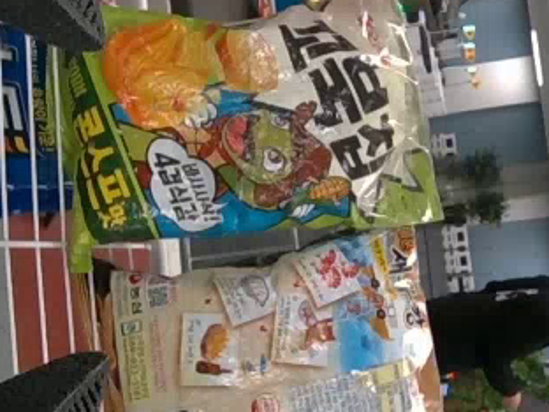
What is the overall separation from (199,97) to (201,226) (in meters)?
0.072

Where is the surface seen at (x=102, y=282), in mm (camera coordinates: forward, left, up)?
(419, 97, -44)

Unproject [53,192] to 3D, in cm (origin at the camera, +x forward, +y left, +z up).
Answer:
(46.0, 13.7, 0.8)

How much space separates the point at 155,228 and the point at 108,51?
0.330ft

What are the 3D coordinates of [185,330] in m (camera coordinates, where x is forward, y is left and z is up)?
(0.391, 0.047, -0.068)

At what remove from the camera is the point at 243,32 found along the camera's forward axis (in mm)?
414

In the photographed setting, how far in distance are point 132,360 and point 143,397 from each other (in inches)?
0.82

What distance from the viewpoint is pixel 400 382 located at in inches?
15.96

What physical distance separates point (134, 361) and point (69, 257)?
2.62 inches

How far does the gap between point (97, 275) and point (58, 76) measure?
0.116 meters

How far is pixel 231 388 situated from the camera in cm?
38.4

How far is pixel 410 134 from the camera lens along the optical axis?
439 millimetres

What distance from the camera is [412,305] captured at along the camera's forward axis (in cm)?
42.4

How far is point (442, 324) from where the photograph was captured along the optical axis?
126.94 inches

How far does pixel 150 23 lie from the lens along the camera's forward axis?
41.2 cm

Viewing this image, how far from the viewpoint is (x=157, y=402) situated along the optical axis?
15.11 inches

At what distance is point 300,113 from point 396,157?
69mm

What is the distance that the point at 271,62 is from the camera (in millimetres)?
411
